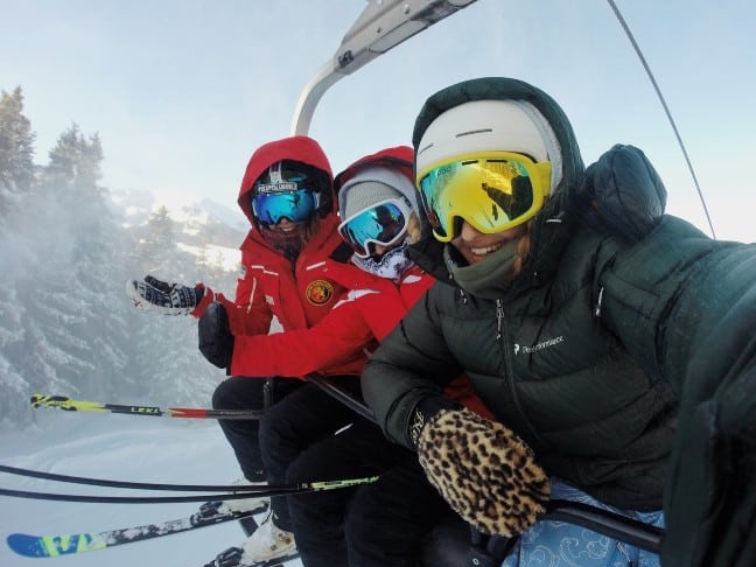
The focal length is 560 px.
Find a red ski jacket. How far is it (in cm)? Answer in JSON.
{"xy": [345, 314], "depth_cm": 139.5}
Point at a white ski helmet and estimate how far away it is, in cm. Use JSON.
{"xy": [484, 132], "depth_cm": 89.4}
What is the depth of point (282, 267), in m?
1.648
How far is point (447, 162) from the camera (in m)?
0.913
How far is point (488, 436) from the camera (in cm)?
79.8
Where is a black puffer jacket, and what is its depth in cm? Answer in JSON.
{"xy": [534, 345], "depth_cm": 85.4}
